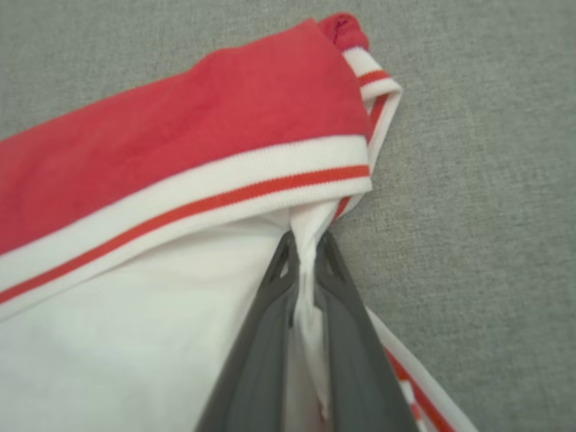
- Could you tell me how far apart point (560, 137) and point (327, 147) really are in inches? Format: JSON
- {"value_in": 3.2}
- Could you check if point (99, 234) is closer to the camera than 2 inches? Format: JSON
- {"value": false}
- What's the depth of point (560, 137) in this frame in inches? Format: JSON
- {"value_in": 3.7}
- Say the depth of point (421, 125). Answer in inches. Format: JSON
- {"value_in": 4.0}
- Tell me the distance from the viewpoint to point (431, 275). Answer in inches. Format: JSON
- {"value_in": 3.5}
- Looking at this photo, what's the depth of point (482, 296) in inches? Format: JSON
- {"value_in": 3.3}
